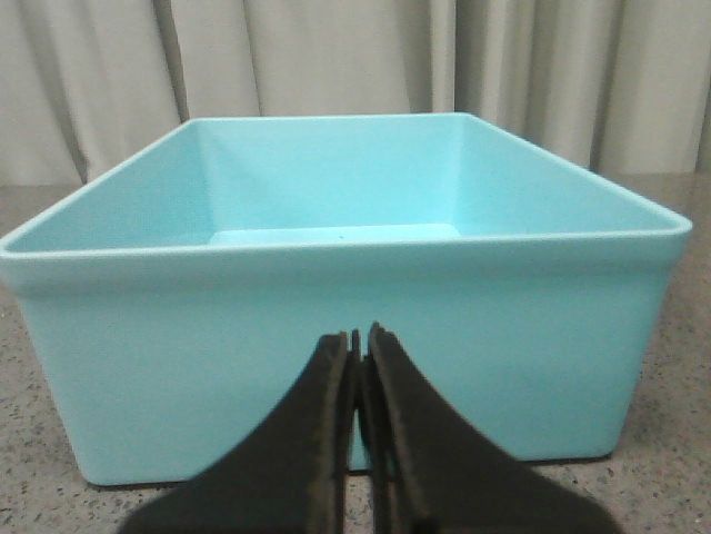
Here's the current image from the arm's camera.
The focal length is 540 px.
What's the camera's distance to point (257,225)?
491 mm
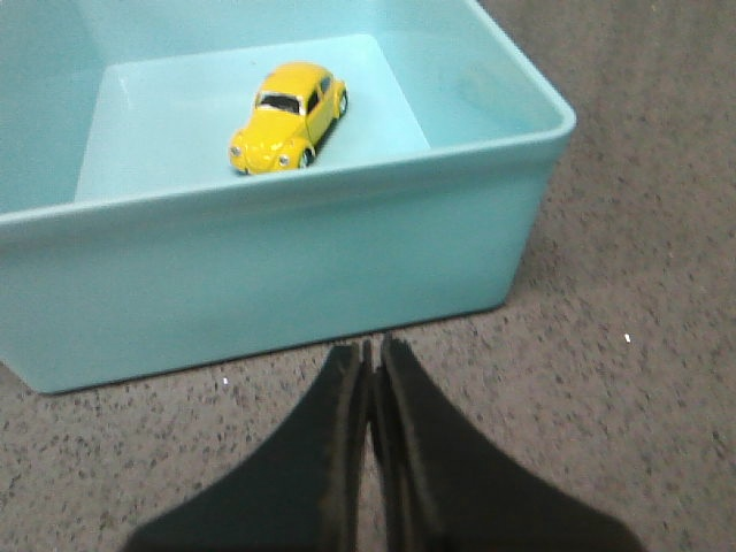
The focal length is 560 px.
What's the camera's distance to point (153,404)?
241 mm
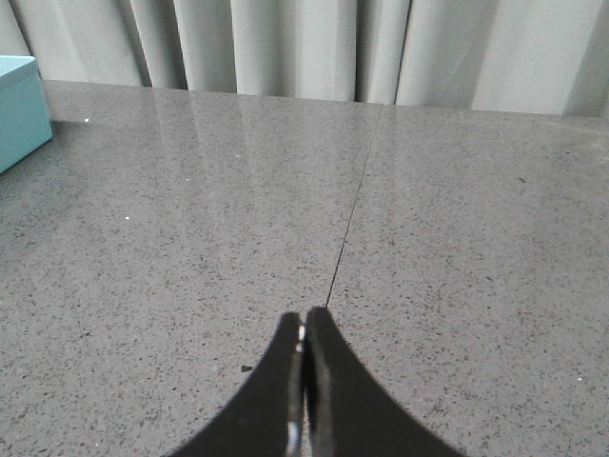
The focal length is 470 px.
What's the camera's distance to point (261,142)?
604 mm
